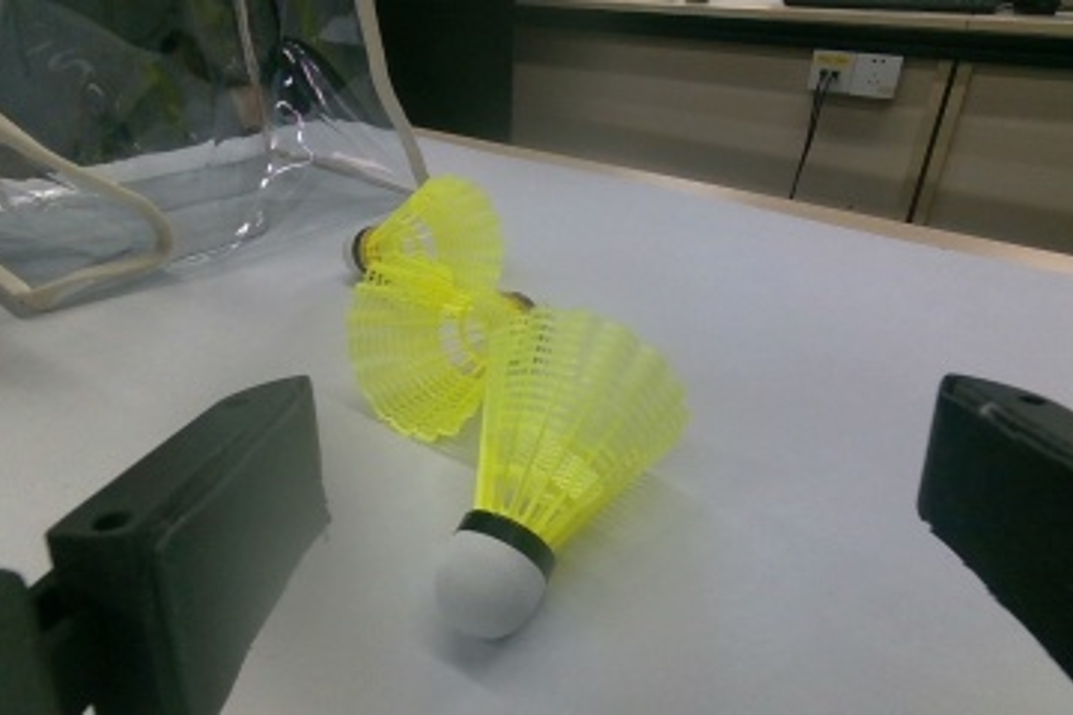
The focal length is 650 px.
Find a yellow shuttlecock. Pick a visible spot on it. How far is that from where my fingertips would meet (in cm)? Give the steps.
Where the fingertips would meet: at (613, 406), depth: about 11.2 cm
Yellow shuttlecock: at (582, 400), depth: about 17.3 cm
Ahead = object depth - fingertip depth = 17.3 - 11.2 = 6.1 cm
Right of the fingertips: about -0.3 cm
Down from the fingertips: about 0.3 cm
Distance = sqrt(ahead^2 + right^2 + down^2) = sqrt(6.1^2 + (-0.3)^2 + 0.3^2) = 6.1 cm
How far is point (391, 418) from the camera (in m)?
0.231
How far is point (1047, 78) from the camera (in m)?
1.166
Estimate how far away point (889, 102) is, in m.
1.327
